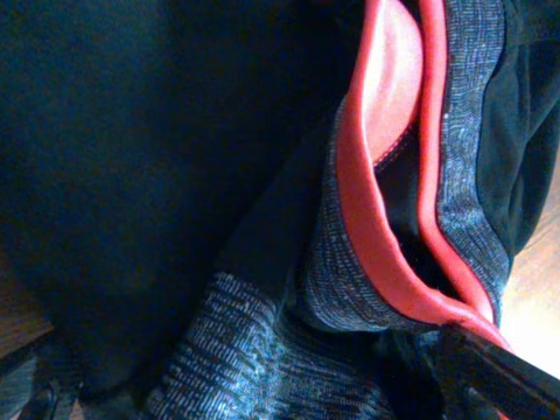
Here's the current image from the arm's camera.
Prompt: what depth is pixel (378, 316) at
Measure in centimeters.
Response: Approx. 8.9 centimeters

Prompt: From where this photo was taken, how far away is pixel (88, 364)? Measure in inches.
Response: Approx. 3.3 inches

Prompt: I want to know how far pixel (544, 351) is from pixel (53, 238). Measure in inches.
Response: Approx. 23.0 inches

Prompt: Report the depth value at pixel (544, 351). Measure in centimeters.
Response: Approx. 48.9 centimeters

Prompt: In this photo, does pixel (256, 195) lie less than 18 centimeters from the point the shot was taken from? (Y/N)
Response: Y

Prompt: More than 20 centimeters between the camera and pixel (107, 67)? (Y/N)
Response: N

